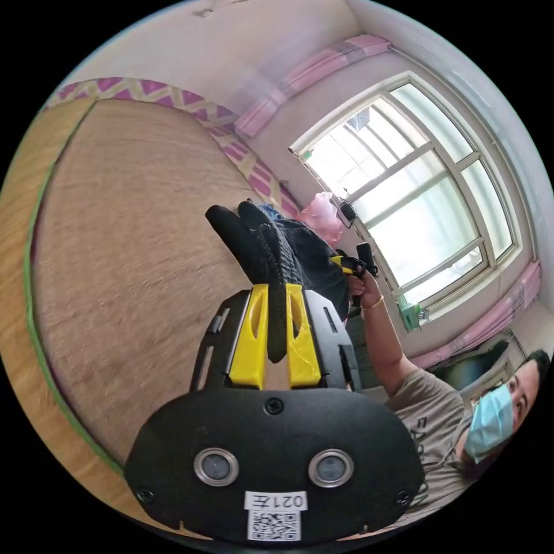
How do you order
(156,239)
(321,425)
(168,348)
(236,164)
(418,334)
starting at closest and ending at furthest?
(321,425) → (168,348) → (156,239) → (236,164) → (418,334)

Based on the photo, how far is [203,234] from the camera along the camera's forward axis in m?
0.602

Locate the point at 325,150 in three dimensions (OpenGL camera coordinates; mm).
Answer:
(676, 1912, -1836)

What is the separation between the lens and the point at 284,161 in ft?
6.325

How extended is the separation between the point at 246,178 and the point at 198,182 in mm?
629

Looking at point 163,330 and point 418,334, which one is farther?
point 418,334

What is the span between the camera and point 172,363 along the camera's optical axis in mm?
312

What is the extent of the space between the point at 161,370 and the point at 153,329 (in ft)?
0.330

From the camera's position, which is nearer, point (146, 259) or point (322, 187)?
point (146, 259)

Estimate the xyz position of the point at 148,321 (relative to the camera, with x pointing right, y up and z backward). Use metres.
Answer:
(-0.325, -0.095, -0.318)

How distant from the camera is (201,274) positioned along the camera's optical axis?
0.511 m

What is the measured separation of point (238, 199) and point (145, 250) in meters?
0.711

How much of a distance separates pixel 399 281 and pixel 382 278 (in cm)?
28.2

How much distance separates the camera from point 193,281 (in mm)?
474

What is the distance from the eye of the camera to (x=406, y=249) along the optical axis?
168.0 cm

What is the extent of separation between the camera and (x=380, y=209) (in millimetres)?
1730

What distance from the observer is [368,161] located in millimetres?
1627

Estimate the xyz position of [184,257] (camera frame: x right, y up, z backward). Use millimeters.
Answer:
(-318, 85, -493)

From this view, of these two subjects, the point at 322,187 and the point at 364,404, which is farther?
the point at 322,187

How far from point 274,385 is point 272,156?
2635 millimetres

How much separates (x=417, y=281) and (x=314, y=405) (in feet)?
7.760

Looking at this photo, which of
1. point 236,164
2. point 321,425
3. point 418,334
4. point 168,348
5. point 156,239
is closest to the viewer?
point 321,425

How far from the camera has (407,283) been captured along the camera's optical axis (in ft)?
5.687
